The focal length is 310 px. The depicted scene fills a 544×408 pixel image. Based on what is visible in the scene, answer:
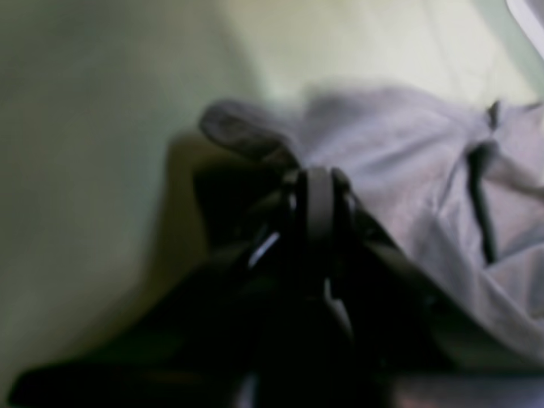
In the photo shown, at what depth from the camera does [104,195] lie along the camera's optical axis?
17.8 cm

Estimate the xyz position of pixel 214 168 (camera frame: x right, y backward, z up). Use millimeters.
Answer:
(-34, -194, 22)

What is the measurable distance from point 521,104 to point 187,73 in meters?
0.410

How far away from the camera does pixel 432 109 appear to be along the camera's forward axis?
0.284 m

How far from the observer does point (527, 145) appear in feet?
1.090

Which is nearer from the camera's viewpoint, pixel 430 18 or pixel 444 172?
pixel 444 172

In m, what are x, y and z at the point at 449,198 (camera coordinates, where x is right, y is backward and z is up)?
(0.155, -0.254, 0.005)

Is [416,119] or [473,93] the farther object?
[473,93]

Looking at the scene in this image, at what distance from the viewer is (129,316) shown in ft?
0.550

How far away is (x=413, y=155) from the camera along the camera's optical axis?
0.816ft

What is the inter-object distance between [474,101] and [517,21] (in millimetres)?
226

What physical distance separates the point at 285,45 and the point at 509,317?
292 mm

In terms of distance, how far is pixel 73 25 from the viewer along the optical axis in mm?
193

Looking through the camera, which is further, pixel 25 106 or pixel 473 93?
pixel 473 93

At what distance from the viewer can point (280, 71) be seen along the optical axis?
23.9 centimetres

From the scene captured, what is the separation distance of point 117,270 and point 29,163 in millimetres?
69

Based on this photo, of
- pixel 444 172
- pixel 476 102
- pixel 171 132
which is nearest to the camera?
pixel 171 132

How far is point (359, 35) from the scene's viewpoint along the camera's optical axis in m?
0.282

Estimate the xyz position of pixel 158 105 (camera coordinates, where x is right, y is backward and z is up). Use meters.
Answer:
(-0.069, -0.200, 0.061)

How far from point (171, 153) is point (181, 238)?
0.052 metres

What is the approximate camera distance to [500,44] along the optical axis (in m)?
0.383

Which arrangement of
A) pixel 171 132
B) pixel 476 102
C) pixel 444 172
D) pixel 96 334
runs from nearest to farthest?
1. pixel 96 334
2. pixel 171 132
3. pixel 444 172
4. pixel 476 102

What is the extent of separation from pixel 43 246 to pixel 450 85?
374 millimetres
